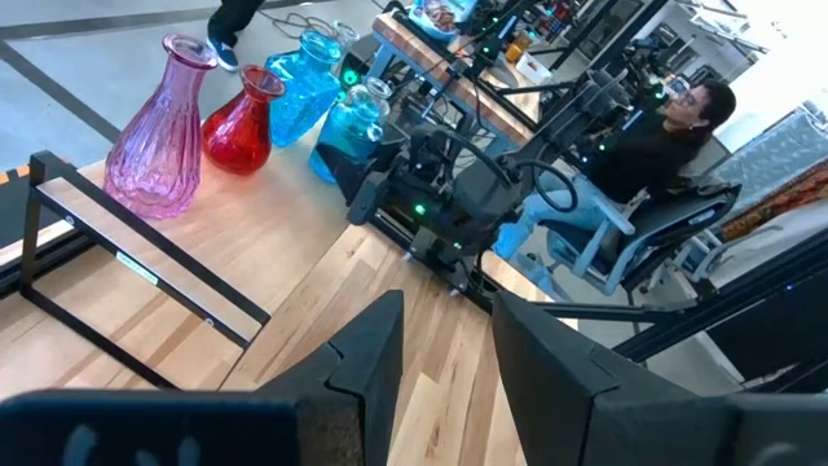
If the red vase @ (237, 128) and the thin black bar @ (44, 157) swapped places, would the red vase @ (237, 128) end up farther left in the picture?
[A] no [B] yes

B

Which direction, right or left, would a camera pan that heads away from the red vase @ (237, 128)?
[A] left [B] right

B

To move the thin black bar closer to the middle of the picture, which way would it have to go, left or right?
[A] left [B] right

B

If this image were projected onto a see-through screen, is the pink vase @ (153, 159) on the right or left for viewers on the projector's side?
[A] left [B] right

A

